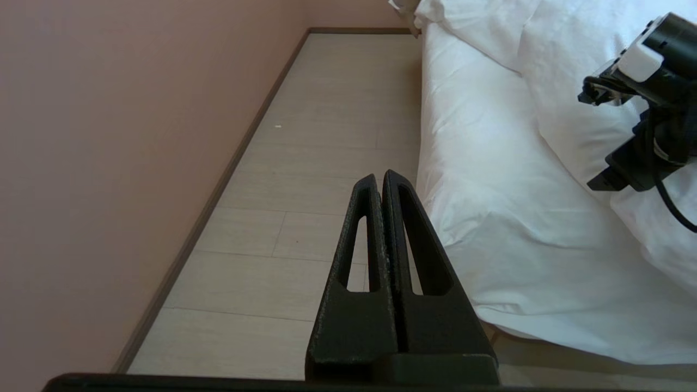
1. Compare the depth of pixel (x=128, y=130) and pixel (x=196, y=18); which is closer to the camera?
pixel (x=128, y=130)
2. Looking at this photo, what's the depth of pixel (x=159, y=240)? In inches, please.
approx. 37.0 inches
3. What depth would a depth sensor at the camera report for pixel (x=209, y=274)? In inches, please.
approx. 41.0 inches
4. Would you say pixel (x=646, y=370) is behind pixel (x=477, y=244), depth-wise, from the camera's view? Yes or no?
yes
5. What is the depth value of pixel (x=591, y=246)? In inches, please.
approx. 19.3 inches
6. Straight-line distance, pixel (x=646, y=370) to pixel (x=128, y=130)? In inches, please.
approx. 50.7 inches
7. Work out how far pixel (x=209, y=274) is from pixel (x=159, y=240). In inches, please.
approx. 7.0 inches
